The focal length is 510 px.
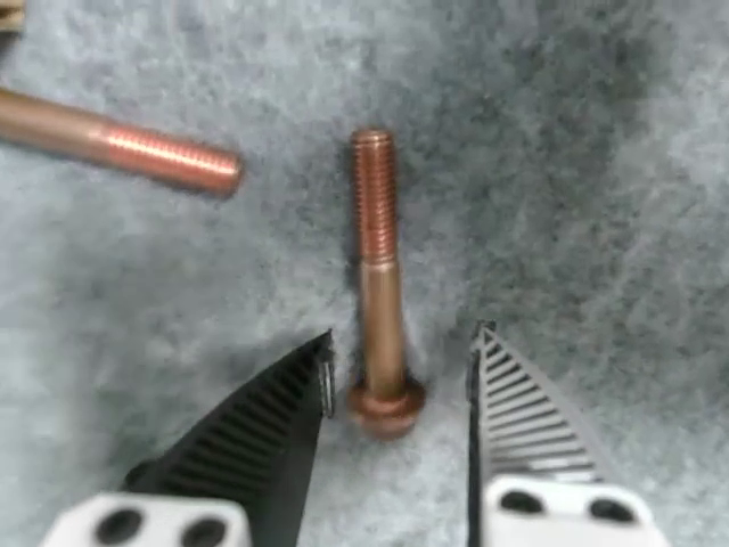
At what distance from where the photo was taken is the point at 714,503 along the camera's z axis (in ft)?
0.517

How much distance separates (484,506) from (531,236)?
6.9 cm

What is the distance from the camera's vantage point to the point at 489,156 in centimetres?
11.7

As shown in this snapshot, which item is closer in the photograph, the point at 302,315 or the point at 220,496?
the point at 220,496

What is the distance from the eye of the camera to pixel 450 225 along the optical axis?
124mm

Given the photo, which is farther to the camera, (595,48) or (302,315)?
(302,315)

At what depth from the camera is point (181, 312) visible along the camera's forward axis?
0.136 metres

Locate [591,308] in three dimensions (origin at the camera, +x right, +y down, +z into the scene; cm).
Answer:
(5.8, 0.8, 13.2)

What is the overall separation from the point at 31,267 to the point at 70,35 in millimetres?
58

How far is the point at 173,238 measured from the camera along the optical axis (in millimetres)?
128

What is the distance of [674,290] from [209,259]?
0.117 m

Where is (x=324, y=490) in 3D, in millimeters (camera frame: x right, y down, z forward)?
(-13, 67, 162)

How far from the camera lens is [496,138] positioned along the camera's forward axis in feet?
0.377

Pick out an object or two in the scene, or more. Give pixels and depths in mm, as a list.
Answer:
- grey mat [592,171]: 117 mm
- copper bolt [378,262]: 125 mm

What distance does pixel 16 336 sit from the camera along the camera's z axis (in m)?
0.141

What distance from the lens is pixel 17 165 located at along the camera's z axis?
12.2cm

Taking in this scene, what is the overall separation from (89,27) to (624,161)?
12.0 centimetres

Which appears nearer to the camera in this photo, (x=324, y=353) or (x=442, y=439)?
(x=324, y=353)
